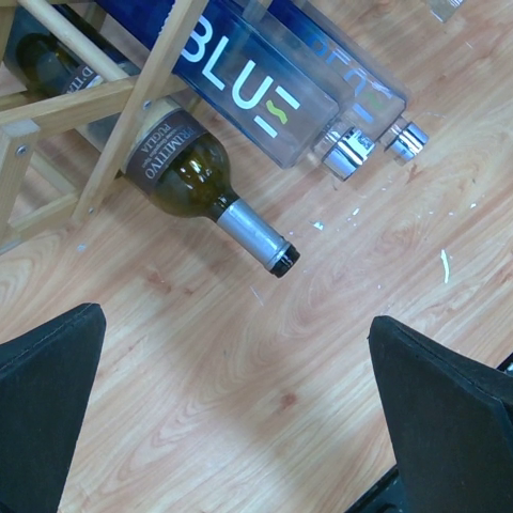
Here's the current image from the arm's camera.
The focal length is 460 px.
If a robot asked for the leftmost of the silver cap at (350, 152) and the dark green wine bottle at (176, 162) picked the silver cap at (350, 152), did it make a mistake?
yes
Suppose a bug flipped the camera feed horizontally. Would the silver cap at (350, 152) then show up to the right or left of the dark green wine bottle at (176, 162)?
left
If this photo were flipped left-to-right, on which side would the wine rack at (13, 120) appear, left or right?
right
